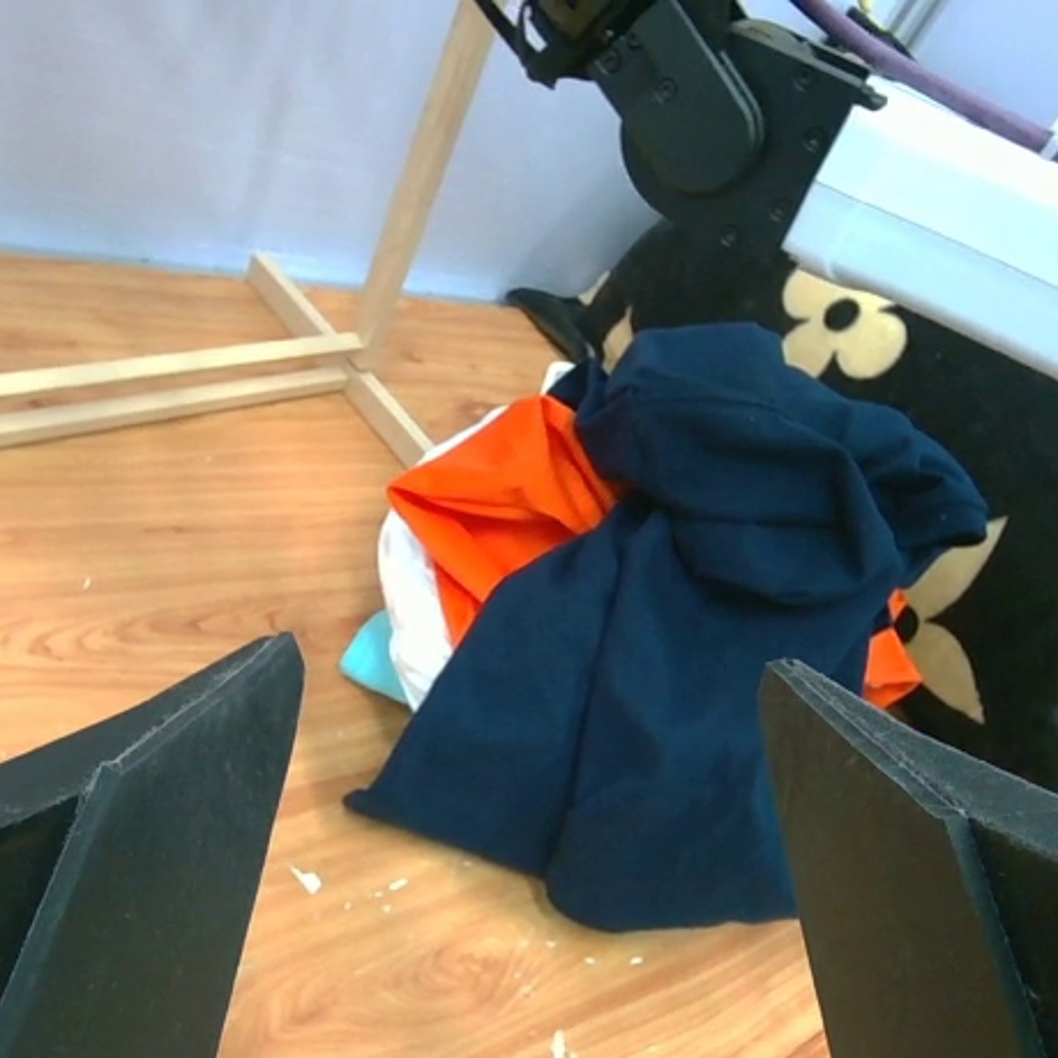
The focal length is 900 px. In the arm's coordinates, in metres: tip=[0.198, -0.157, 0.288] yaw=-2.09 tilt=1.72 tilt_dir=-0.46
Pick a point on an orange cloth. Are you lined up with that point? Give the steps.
Orange cloth: pixel (515, 489)
Going straight down, the gripper lands: below the picture
Error right in the picture ≈ 0.046 m
Error up in the picture ≈ 0.238 m
Picture right, in the arm's axes = (cos(yaw), sin(yaw)) = (cos(-2.09), sin(-2.09)) = (-0.496, -0.868)
Picture up, in the arm's axes = (-sin(yaw), cos(yaw)) = (0.868, -0.496)
Move = error right × picture right + error up × picture up = 0.046 × (-0.496, -0.868) + 0.238 × (0.868, -0.496) = (0.184, -0.158) m
New position = tip + move = (0.198, -0.157) + (0.184, -0.158) = (0.382, -0.315) m
Length of the move = √(0.184² + (-0.158)²) = 0.243 m
Lined up (within 0.02 m)? 0.243 ≥ 0.02, so no
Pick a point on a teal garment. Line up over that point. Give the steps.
Teal garment: pixel (367, 667)
Going straight down, the gripper lands: below the picture
Error right in the picture ≈ 0.015 m
Error up in the picture ≈ 0.206 m
Picture right, in the arm's axes = (cos(yaw), sin(yaw)) = (cos(-2.09), sin(-2.09)) = (-0.496, -0.868)
Picture up, in the arm's axes = (-sin(yaw), cos(yaw)) = (0.868, -0.496)
Move = error right × picture right + error up × picture up = 0.015 × (-0.496, -0.868) + 0.206 × (0.868, -0.496) = (0.171, -0.115) m
New position = tip + move = (0.198, -0.157) + (0.171, -0.115) = (0.369, -0.272) m
Length of the move = √(0.171² + (-0.115)²) = 0.206 m
Lined up to begin with (within 0.02 m)? 0.206 ≥ 0.02, so no
